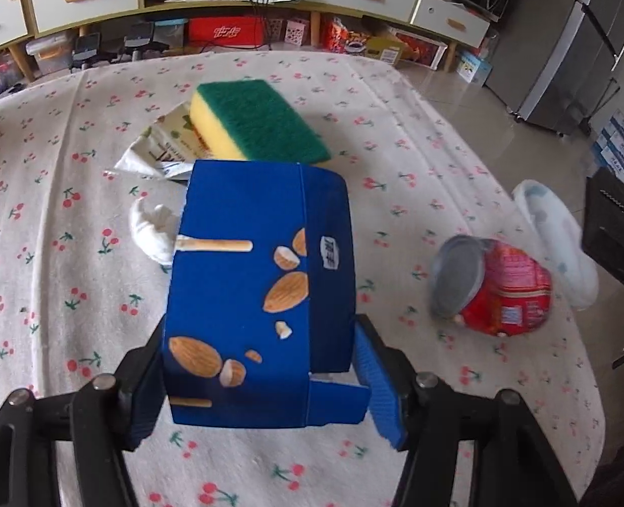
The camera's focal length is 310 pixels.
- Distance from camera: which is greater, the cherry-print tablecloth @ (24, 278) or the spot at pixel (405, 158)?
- The spot at pixel (405, 158)
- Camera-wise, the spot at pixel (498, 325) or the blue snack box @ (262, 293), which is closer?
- The blue snack box @ (262, 293)
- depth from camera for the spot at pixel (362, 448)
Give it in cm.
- 13.3 centimetres
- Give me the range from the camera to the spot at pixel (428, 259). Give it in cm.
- 20.2 centimetres
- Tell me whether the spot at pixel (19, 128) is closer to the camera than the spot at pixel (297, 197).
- No
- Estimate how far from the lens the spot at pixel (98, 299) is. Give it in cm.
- 13.4 centimetres
